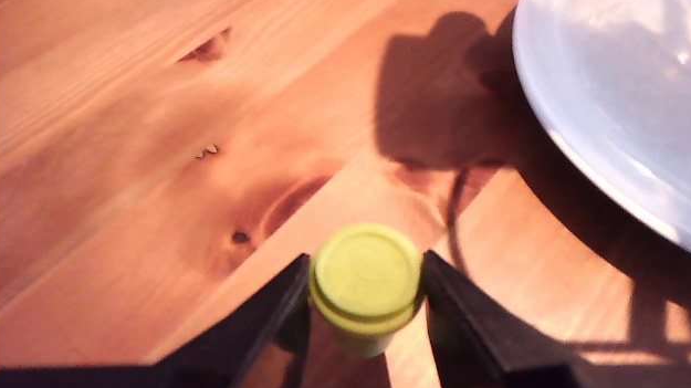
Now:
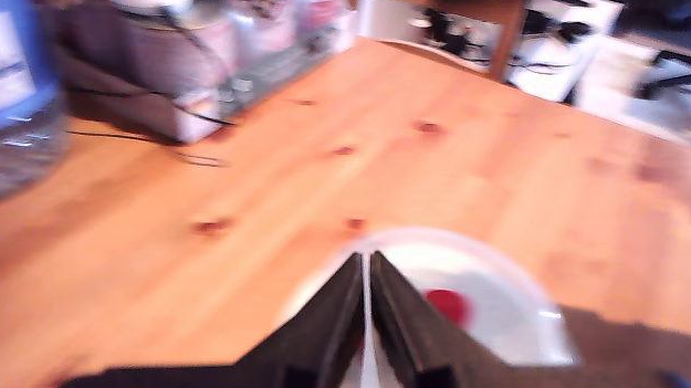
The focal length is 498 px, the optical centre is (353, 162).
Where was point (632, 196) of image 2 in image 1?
out of view
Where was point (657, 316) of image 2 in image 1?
out of view
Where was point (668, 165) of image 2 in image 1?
out of view
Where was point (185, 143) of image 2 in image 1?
out of view
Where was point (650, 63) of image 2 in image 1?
out of view
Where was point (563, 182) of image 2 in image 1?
out of view
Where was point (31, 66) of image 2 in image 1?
out of view
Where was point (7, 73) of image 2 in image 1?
out of view
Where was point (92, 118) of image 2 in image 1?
out of view
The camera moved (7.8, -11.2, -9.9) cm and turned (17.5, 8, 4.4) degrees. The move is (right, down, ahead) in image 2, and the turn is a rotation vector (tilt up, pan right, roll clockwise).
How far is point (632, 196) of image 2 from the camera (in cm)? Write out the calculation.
Same point in image 1: out of view, so can't triangulate
Estimated depth ~ 51.3 cm
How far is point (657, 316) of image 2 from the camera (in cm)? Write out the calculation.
Same point in image 1: out of view, so can't triangulate
Estimated depth ~ 39.7 cm
